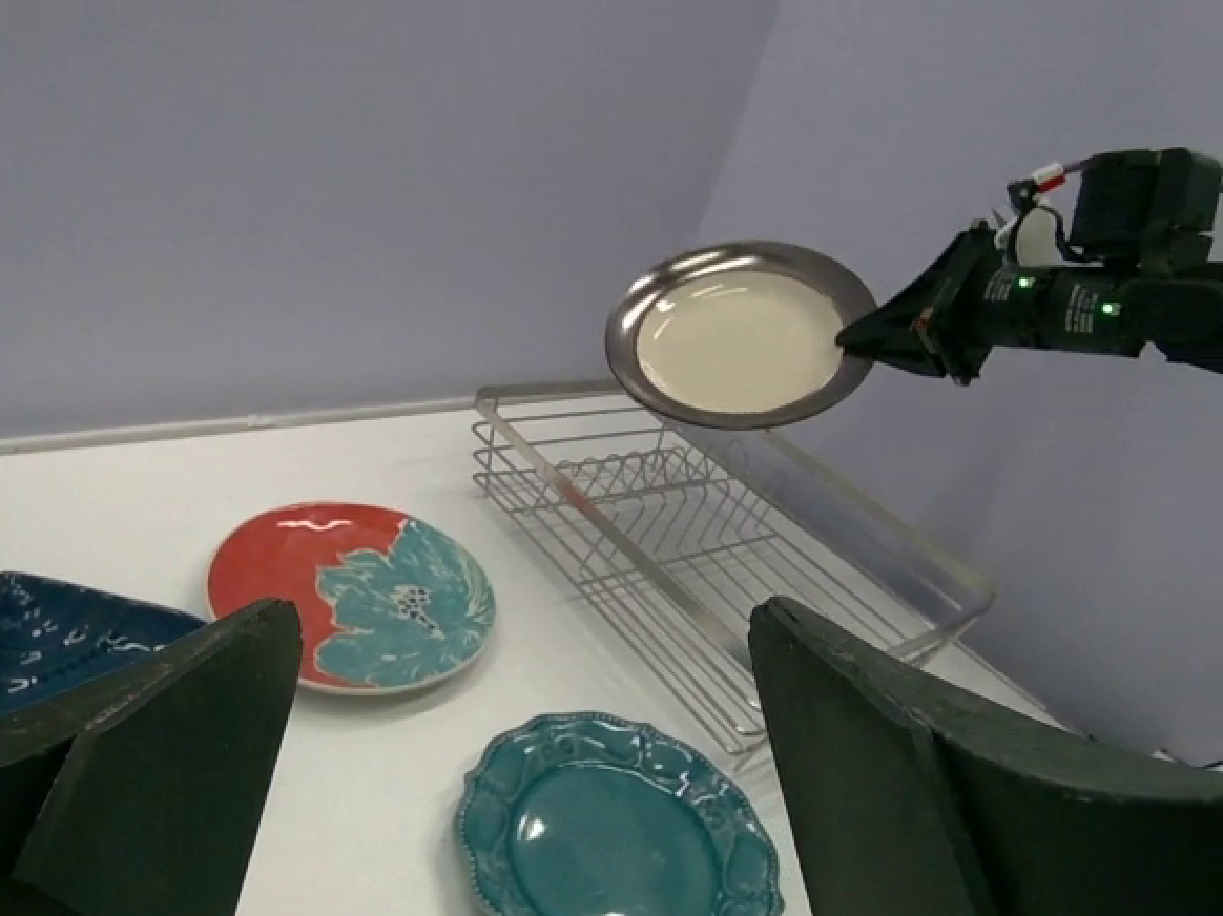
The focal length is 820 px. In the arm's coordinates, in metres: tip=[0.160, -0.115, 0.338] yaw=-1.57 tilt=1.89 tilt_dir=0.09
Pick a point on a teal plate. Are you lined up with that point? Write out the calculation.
Teal plate: pixel (623, 862)
Spot straight below the gripper: below the picture
Offset right in the picture: about 0.136 m
Offset up in the picture: about 0.192 m
Picture right, in the arm's axes = (cos(yaw), sin(yaw)) = (cos(-1.57), sin(-1.57)) = (0.001, -1.000)
Picture up, in the arm's axes = (-sin(yaw), cos(yaw)) = (1.000, 0.001)
Move = offset right * picture right + offset up * picture up = 0.136 * (0.001, -1.000) + 0.192 * (1.000, 0.001) = (0.192, -0.136) m
New position = tip + move = (0.160, -0.115) + (0.192, -0.136) = (0.352, -0.251) m
Distance to move = sqrt(0.192^2 + (-0.136)^2) = 0.235 m
Lined up (within 0.02 m)? 0.235 >= 0.02, so no
